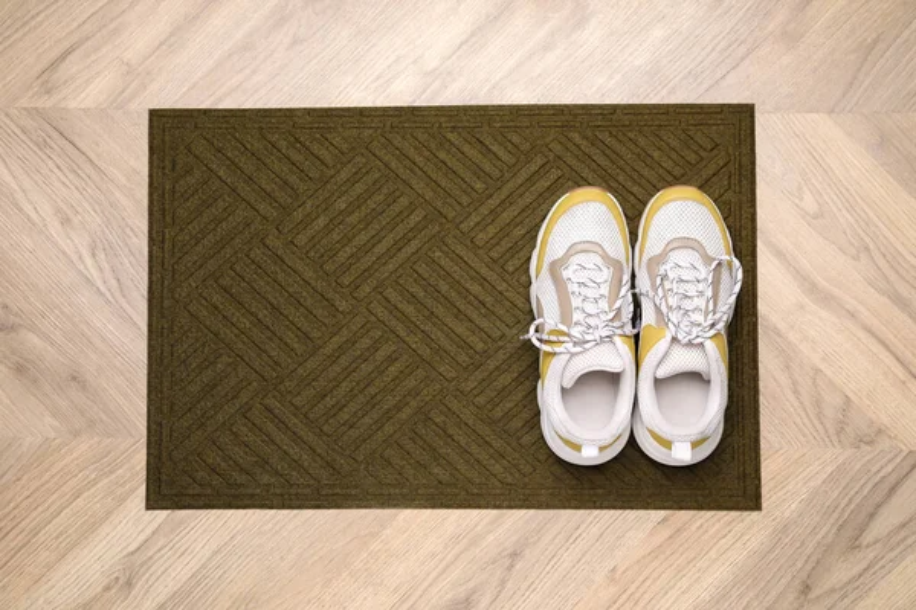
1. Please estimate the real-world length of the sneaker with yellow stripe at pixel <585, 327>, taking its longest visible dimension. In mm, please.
271 millimetres
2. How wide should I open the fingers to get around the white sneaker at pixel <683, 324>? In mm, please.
81 millimetres
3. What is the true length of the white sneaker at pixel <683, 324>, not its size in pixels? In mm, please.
272 millimetres
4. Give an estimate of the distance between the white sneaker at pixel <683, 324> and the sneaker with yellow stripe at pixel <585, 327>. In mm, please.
94 millimetres
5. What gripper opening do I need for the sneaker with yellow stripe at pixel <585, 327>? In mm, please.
99 millimetres
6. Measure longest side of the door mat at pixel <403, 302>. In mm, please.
615 millimetres
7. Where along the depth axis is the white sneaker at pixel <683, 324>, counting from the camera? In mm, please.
1187 millimetres
